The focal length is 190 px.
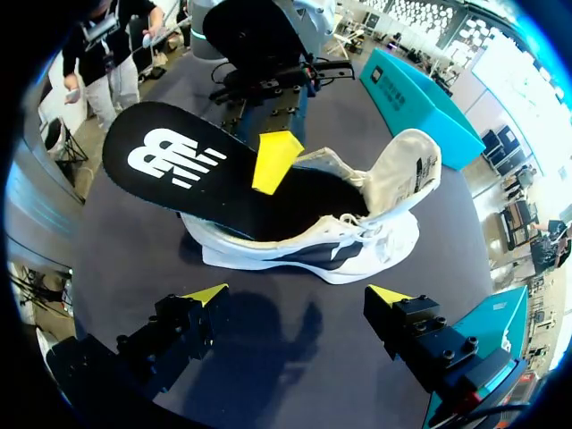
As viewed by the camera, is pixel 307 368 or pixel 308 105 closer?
pixel 307 368

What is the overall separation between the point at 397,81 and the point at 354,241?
0.441 metres

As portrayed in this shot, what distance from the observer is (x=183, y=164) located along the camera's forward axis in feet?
0.269

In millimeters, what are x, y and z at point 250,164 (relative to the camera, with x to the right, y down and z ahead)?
(-31, -36, 117)

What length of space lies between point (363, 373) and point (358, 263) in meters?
0.165

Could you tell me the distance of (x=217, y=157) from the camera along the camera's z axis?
97 millimetres

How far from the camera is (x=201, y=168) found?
0.300 ft

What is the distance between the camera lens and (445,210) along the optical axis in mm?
338

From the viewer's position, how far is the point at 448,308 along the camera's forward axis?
247mm

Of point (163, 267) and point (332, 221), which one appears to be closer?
point (332, 221)

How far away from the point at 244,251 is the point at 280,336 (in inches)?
4.71

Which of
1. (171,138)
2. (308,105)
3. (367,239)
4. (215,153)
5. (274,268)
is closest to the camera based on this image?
(171,138)

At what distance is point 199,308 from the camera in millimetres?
69

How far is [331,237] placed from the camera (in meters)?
0.142

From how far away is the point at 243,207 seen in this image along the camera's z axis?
12.6 centimetres

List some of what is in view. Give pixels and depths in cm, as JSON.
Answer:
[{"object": "black insole", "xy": [178, 161], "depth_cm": 7.8}, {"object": "white shoe", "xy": [357, 256], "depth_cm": 18.9}]

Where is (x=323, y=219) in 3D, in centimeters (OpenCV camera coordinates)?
(1.8, 0.0, 13.2)

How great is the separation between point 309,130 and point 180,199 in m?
0.290
